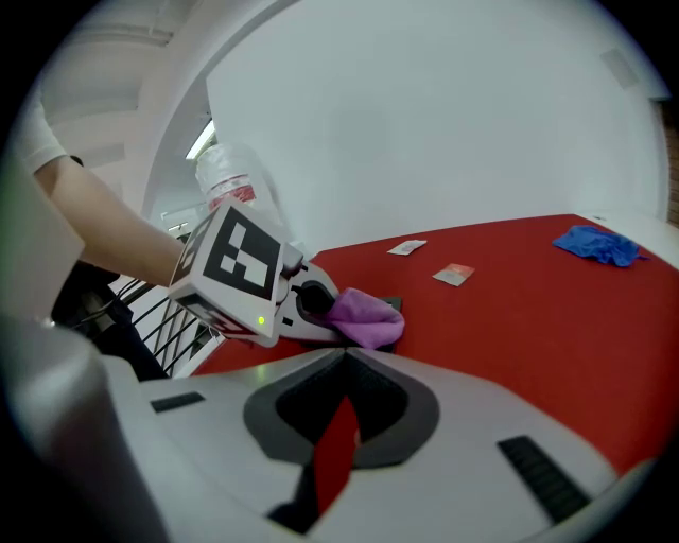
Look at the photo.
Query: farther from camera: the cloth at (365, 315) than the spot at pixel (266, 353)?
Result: no
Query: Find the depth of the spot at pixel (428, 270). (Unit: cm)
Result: 33.2 cm
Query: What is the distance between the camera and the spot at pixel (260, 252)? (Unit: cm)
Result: 11.2 cm
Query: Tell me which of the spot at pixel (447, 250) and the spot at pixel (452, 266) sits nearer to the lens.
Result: the spot at pixel (452, 266)
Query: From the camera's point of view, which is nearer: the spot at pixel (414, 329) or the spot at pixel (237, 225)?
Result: the spot at pixel (237, 225)
